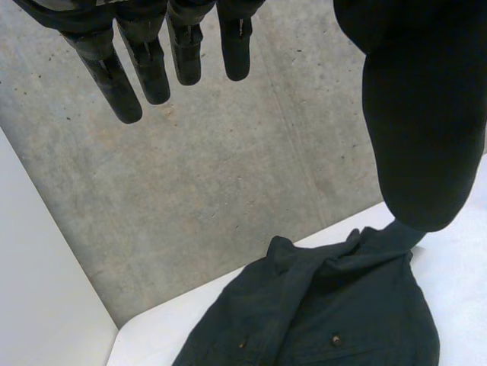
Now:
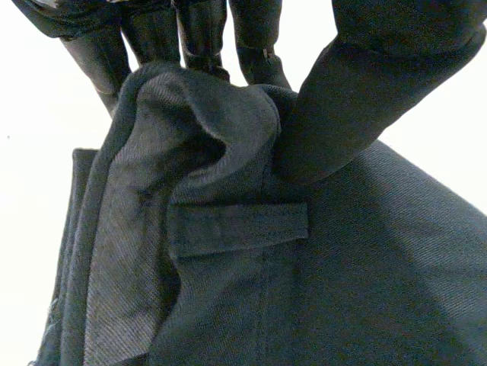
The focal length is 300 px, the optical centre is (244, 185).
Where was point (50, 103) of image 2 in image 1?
out of view
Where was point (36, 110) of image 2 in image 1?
out of view
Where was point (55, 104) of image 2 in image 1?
out of view
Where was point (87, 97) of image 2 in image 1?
out of view
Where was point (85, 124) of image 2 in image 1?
out of view
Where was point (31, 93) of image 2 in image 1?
out of view
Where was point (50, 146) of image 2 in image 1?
out of view
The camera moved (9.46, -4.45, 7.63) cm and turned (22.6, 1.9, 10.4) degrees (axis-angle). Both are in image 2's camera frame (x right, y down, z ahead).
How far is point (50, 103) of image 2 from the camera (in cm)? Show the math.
Same point in image 1: out of view, so can't triangulate
Depth ≈ 63.8 cm
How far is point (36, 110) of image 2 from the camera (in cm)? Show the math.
Same point in image 1: out of view, so can't triangulate
Depth ≈ 62.9 cm
